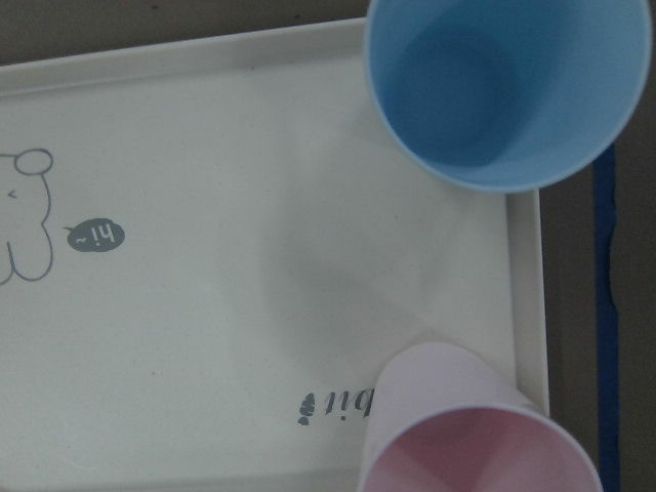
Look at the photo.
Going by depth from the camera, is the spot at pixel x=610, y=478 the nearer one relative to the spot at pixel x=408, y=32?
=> no
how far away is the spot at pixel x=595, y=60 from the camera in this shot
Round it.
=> 14 centimetres
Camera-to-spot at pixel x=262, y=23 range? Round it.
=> 21 centimetres
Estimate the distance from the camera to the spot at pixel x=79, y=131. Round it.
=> 22 centimetres
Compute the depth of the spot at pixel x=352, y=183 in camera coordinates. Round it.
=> 22 centimetres
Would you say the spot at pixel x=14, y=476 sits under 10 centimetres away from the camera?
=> no
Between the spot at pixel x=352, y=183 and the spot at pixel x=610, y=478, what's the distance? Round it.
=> 19 centimetres
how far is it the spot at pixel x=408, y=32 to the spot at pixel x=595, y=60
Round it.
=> 7 centimetres
